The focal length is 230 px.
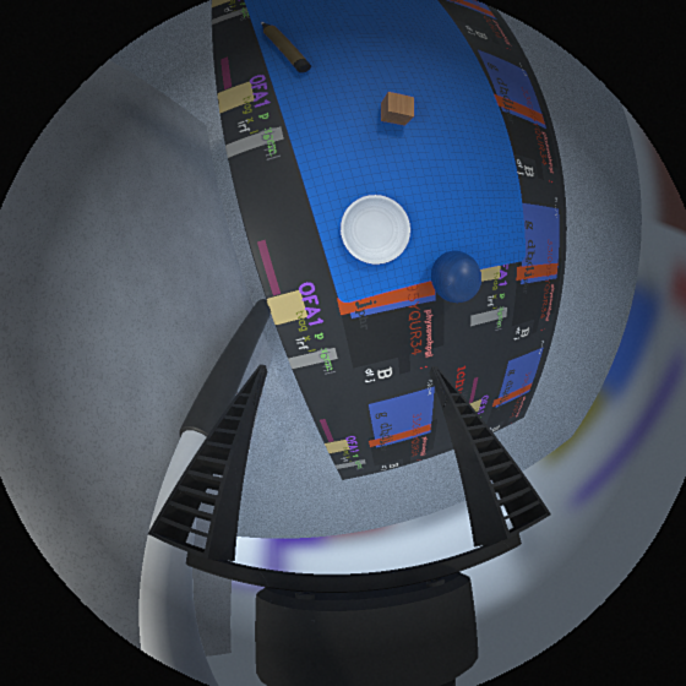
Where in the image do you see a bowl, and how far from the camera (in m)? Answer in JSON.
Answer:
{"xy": [375, 229], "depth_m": 0.248}

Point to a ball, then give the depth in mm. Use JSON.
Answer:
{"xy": [456, 276], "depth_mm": 228}

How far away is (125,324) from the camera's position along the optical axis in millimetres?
287

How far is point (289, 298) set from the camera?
283mm

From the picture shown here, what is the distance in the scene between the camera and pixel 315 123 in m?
0.18

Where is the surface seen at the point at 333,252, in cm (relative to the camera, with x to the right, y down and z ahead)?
(-1.1, -10.9, 26.1)

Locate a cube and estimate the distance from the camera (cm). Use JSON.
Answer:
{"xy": [397, 108], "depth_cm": 15.2}

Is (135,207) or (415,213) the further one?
(135,207)

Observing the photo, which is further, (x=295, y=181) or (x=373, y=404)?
(x=373, y=404)

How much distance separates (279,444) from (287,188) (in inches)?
66.09

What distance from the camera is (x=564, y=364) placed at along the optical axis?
5.284 feet

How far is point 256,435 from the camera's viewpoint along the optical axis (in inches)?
58.49

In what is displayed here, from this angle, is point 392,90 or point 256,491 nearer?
point 392,90

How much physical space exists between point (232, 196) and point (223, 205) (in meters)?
0.06

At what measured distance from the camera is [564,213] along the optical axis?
239 mm

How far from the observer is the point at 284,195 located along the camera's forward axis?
22.1 centimetres

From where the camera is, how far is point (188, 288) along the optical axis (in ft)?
1.71

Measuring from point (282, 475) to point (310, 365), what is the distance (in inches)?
76.32

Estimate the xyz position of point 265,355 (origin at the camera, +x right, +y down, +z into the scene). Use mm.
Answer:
(-378, 63, 1068)

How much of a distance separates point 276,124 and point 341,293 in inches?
9.34
